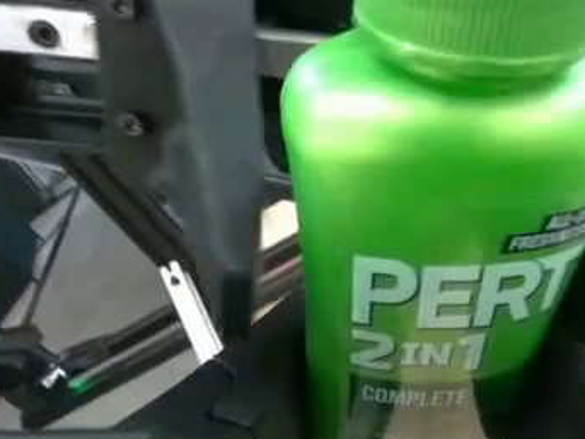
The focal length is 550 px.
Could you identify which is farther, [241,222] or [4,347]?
[4,347]

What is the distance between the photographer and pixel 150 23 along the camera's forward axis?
0.112 m

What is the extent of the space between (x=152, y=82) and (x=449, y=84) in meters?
0.079

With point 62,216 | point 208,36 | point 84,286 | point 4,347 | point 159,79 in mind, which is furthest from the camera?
point 62,216

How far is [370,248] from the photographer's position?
2.48 inches

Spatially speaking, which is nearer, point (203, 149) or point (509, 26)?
point (509, 26)

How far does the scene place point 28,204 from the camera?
3.783 meters

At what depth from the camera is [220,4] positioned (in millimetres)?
97

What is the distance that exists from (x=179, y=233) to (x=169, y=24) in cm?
50.6

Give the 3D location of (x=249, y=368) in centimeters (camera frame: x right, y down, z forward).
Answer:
(-0.5, 2.0, 7.5)

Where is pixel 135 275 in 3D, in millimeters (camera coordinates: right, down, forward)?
(-762, 278, 2847)

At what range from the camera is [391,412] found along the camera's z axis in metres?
0.081

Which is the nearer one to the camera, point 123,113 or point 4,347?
point 123,113

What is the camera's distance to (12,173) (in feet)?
12.313

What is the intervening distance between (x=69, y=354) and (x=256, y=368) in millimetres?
712

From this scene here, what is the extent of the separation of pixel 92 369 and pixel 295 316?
0.672 m

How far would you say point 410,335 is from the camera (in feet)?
0.233

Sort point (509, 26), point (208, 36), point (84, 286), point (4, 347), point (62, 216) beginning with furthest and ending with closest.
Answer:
point (62, 216)
point (84, 286)
point (4, 347)
point (208, 36)
point (509, 26)

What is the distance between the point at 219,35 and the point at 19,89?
7.7cm

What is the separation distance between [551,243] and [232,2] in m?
0.067

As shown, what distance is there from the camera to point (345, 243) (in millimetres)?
64

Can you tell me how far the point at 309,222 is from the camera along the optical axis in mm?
67

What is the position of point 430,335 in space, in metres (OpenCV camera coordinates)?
(0.018, 0.015, 0.070)
